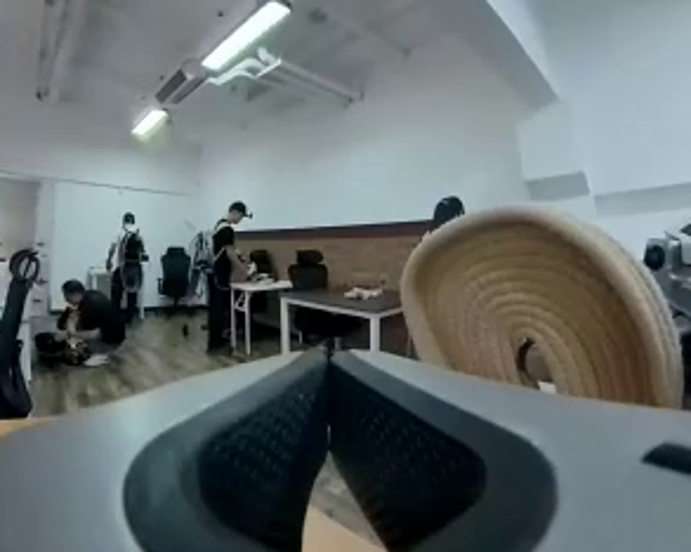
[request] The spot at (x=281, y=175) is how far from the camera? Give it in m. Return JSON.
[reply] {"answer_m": 4.4}
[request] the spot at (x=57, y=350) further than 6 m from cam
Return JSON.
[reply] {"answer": false}
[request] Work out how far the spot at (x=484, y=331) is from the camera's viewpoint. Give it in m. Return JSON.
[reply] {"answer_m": 0.2}
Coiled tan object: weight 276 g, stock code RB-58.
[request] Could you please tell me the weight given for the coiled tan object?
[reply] 276 g
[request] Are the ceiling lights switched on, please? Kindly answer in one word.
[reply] Yes
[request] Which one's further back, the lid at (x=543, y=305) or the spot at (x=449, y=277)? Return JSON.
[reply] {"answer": "spot at (x=449, y=277)"}
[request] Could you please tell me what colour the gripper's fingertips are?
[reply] Black or very dark grey
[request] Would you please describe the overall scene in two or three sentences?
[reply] The photo shows a white-walled room with a wood-look floor, desks, office chairs and bright ceiling lights. Several people are standing or crouching in the background, some wearing caps and backpacks. In the foreground, a gripper is near a round, tan, coiled object that looks like woven rope.
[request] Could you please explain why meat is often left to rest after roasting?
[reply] Resting lets the juices settle back through the meat, so less is lost when it is sliced.
